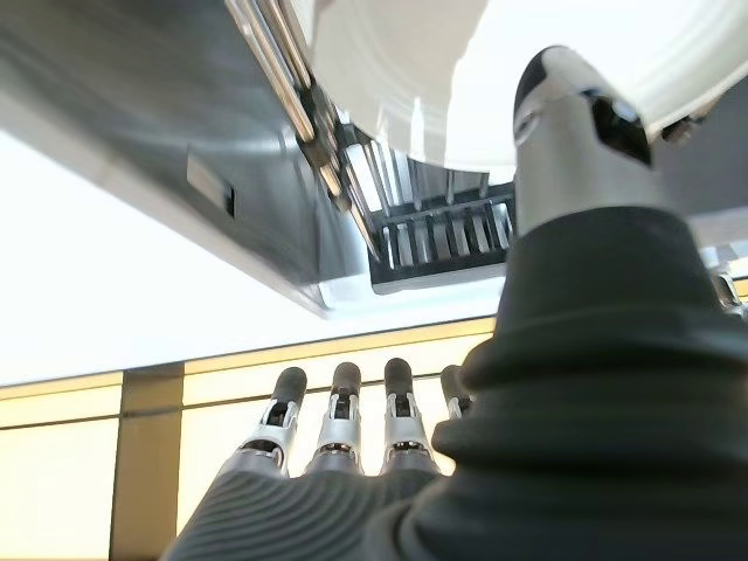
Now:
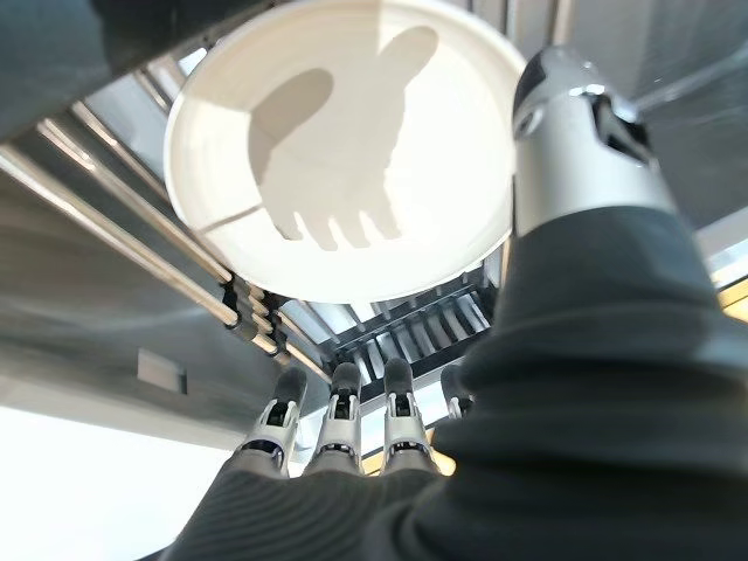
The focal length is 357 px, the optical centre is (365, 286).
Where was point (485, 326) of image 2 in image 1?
hidden
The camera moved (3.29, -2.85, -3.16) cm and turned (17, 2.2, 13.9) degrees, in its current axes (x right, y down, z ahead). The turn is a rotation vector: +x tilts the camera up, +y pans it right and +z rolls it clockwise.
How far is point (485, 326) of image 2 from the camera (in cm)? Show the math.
Match in image 1: hidden, so can't triangulate
Depth by eye ≈ 35.7 cm
